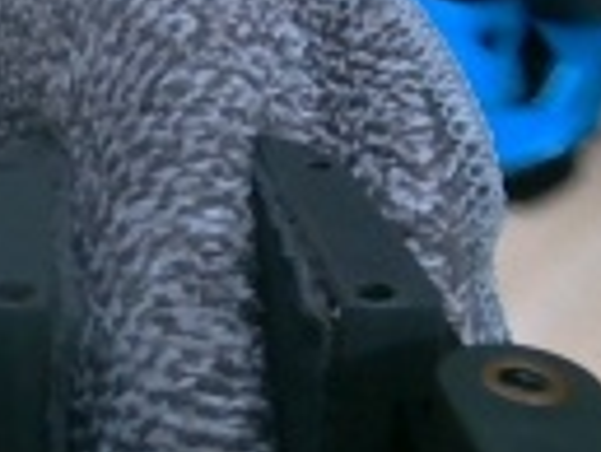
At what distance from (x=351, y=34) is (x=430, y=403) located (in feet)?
0.137

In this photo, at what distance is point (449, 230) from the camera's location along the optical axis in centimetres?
10.0

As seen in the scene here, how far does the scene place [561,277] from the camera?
19.6cm

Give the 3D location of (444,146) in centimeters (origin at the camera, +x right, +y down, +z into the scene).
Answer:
(1.3, -0.8, 10.2)

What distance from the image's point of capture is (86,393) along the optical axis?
0.265ft

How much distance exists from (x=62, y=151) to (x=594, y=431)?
4.8cm

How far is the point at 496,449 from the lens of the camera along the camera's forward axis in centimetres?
6.6

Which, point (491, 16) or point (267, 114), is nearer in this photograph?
point (267, 114)

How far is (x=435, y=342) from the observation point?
0.250 ft

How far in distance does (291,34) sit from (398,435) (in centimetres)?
4.1

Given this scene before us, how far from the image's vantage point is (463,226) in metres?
0.103

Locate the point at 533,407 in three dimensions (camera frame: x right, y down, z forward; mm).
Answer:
(14, 12, 71)

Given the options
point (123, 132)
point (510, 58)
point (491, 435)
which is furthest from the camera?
point (510, 58)

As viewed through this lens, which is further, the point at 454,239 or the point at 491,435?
the point at 454,239

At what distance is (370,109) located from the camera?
3.96 inches

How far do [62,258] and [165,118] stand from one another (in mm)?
17

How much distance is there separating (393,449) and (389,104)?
0.037 m

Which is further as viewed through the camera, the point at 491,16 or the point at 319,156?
the point at 491,16

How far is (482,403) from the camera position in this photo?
0.071 m

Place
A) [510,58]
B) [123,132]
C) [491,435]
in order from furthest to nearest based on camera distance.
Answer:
[510,58] > [123,132] > [491,435]

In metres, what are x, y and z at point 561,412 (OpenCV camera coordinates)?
(0.016, 0.012, 0.072)

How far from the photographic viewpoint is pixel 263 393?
83mm
